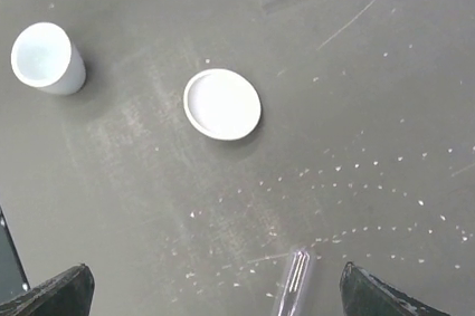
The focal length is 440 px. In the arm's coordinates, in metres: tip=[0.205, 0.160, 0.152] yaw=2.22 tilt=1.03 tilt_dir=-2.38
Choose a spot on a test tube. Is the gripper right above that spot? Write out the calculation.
Test tube: at (287, 313)
Spot straight below the gripper: (258, 282)
Offset right in the picture ~ 0.019 m
Offset up in the picture ~ -0.020 m
Picture right, in the arm's axes = (cos(yaw), sin(yaw)) = (cos(2.22), sin(2.22)) = (-0.605, 0.797)
Picture up, in the arm's axes = (-sin(yaw), cos(yaw)) = (-0.797, -0.605)
Move = offset right * picture right + offset up * picture up = 0.019 * (-0.605, 0.797) + (-0.020) * (-0.797, -0.605) = (0.004, 0.027) m
New position = tip + move = (0.205, 0.160) + (0.004, 0.027) = (0.209, 0.187) m
Distance to move = sqrt(0.004**2 + 0.027**2) = 0.027 m
Lined up (within 0.02 m)? 0.027 >= 0.02, so no
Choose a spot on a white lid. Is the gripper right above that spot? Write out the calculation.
White lid: at (222, 106)
Spot straight below the gripper: (258, 282)
Offset right in the picture ~ -0.022 m
Offset up in the picture ~ 0.118 m
Picture right, in the arm's axes = (cos(yaw), sin(yaw)) = (cos(2.22), sin(2.22)) = (-0.605, 0.797)
Picture up, in the arm's axes = (-sin(yaw), cos(yaw)) = (-0.797, -0.605)
Move = offset right * picture right + offset up * picture up = -0.022 * (-0.605, 0.797) + 0.118 * (-0.797, -0.605) = (-0.081, -0.089) m
New position = tip + move = (0.205, 0.160) + (-0.081, -0.089) = (0.124, 0.071) m
Distance to move = sqrt((-0.081)**2 + (-0.089)**2) = 0.120 m
Lined up (within 0.02 m)? 0.120 >= 0.02, so no
